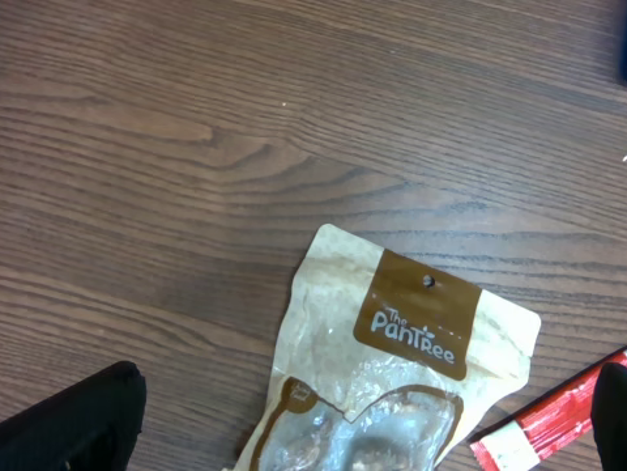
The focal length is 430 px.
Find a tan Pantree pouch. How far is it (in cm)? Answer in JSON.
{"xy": [404, 351], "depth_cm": 24.5}
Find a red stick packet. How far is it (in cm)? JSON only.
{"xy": [546, 425], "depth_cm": 26.6}
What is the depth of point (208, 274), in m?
0.276
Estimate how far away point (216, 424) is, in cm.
27.0
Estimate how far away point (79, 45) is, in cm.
28.6
